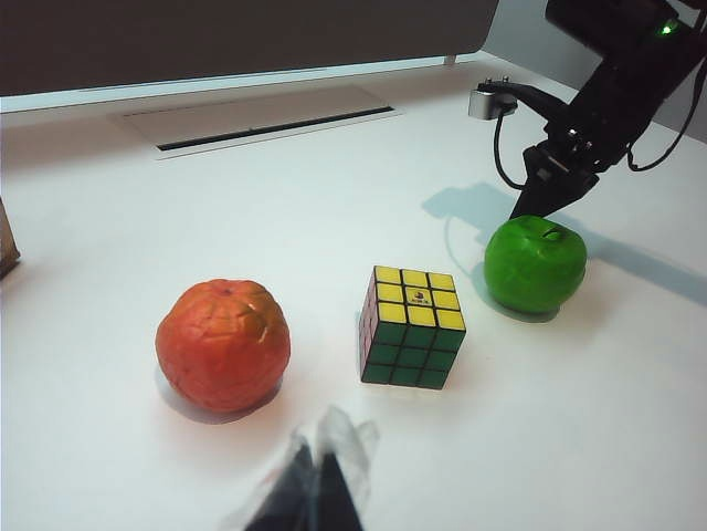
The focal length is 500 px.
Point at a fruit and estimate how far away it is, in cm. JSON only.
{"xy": [222, 342], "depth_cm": 26.1}
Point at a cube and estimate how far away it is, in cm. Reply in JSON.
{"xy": [411, 325], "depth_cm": 30.9}
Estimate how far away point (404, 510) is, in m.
0.275
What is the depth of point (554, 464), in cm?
31.7
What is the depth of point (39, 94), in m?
0.565
